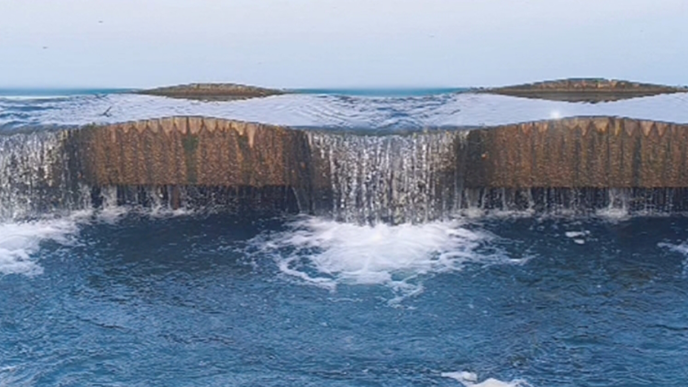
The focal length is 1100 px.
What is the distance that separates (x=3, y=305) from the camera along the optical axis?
1354 centimetres

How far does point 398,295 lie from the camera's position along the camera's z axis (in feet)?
44.4

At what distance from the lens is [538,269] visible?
14.3 meters

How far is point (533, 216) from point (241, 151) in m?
4.45

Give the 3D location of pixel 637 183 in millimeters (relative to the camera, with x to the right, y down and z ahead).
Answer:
(4287, -153, 16224)

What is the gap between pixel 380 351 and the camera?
12.0 meters

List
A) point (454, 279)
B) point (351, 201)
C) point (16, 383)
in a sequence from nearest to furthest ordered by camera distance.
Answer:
point (16, 383) < point (454, 279) < point (351, 201)

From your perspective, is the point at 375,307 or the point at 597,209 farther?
the point at 597,209

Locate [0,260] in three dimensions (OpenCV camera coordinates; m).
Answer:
(-4.72, 0.92, 15.10)

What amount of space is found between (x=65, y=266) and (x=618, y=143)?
7.98 m

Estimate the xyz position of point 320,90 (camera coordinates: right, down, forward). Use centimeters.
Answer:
(-48, -207, 2218)

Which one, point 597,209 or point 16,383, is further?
point 597,209

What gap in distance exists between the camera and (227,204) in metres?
17.1

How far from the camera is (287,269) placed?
14.4 m

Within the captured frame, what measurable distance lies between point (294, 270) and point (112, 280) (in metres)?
2.36

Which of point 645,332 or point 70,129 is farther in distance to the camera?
point 70,129

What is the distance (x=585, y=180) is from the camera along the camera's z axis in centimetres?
1629

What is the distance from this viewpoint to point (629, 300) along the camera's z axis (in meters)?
13.4

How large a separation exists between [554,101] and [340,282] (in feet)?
21.1

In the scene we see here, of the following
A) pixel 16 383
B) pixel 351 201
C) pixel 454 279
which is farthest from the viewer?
pixel 351 201

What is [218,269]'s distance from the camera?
14.6m

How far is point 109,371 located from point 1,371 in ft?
3.84

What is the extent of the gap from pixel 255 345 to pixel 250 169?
4.97 meters
